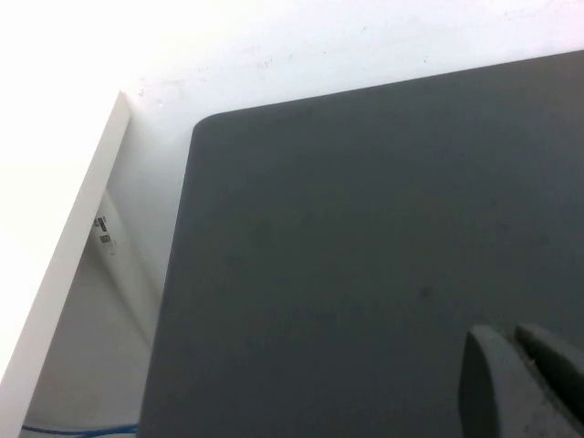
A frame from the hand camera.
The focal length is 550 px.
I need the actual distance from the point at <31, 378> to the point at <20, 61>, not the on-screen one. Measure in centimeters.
around 36.2 centimeters
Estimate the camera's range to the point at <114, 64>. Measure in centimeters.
around 60.3 centimeters
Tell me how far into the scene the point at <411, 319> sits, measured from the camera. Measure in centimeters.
around 37.0 centimeters
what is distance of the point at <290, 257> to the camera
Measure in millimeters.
around 435 millimeters
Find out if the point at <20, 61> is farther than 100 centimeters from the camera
no
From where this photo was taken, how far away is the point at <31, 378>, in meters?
around 0.398 meters
